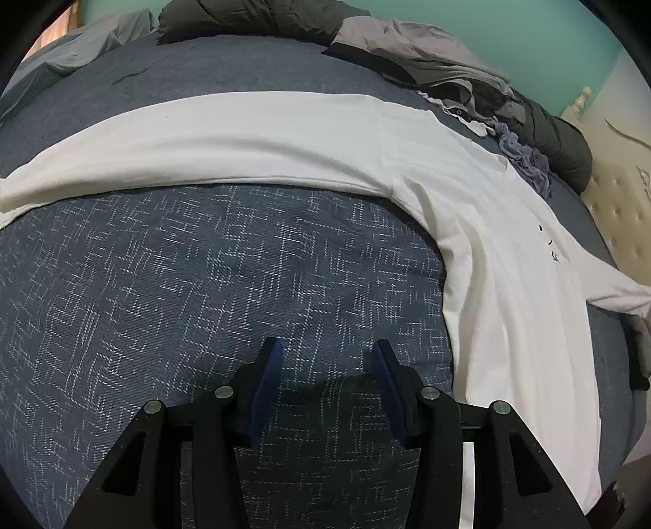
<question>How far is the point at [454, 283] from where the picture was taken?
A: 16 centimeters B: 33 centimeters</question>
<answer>A</answer>
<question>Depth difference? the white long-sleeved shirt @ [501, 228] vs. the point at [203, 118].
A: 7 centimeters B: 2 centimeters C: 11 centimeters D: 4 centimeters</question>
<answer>A</answer>
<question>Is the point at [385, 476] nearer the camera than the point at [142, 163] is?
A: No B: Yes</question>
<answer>B</answer>
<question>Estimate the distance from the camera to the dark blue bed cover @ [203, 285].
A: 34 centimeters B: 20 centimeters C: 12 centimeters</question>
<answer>C</answer>
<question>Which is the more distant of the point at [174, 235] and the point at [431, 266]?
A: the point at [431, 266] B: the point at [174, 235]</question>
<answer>A</answer>
